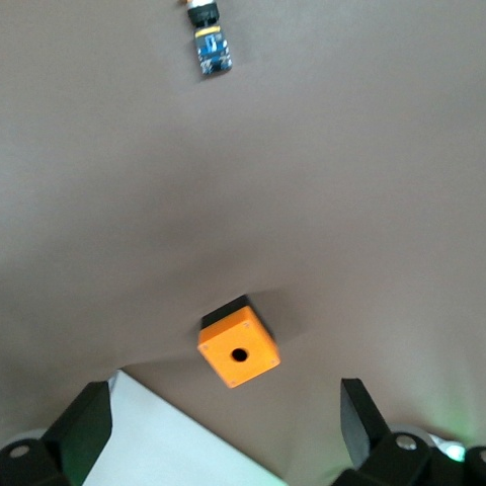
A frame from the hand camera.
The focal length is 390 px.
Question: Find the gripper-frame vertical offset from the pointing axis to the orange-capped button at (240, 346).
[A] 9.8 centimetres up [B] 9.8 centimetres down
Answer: B

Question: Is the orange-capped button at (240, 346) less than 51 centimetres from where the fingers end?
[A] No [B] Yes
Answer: B

